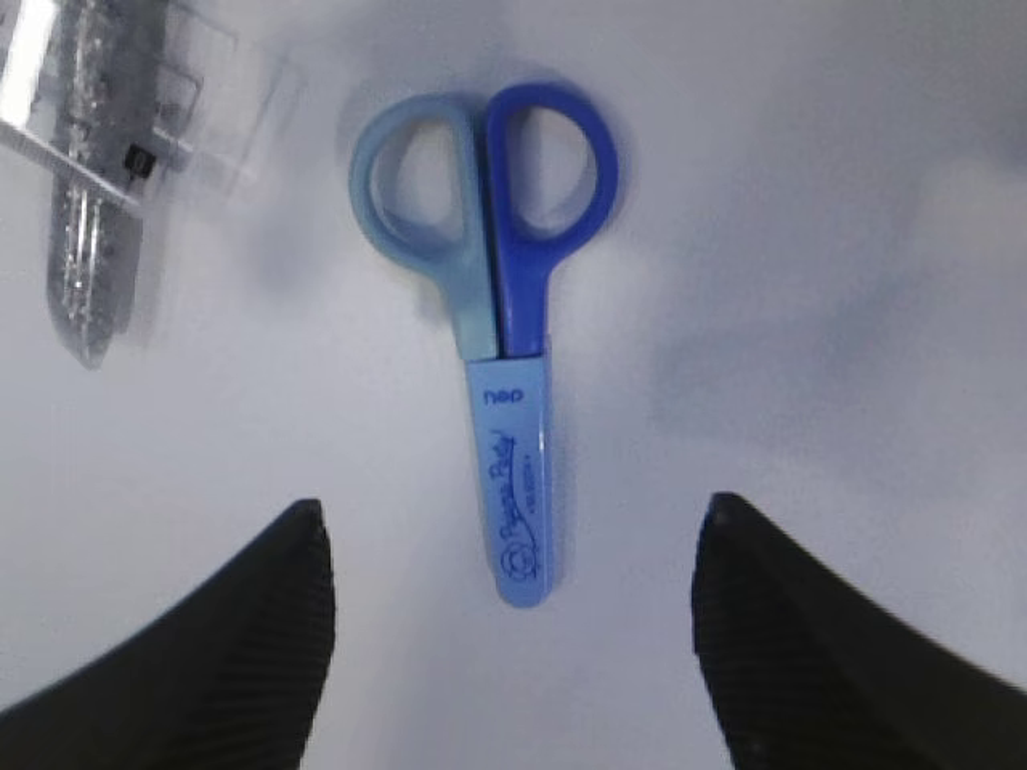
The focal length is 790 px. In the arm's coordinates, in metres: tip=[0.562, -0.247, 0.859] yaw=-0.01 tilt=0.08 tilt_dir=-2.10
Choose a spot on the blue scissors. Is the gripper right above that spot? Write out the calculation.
Blue scissors: pixel (498, 345)
Going straight down, the gripper lands at: (514, 349)
Offset right in the picture ≈ -0.003 m
Offset up in the picture ≈ 0.001 m
Picture right, in the arm's axes = (cos(yaw), sin(yaw)) = (cos(-0.01), sin(-0.01)) = (1.000, -0.010)
Picture up, in the arm's axes = (-sin(yaw), cos(yaw)) = (0.010, 1.000)
Move = offset right · picture right + offset up · picture up = -0.003 · (1.000, -0.010) + 0.001 · (0.010, 1.000) = (-0.003, 0.001) m
Target = tip + move = (0.562, -0.247) + (-0.003, 0.001) = (0.559, -0.246) m
Length of the move = √((-0.003)² + 0.001²) = 0.003 m
Lined up (within 0.02 m)? 0.003 < 0.02, so yes
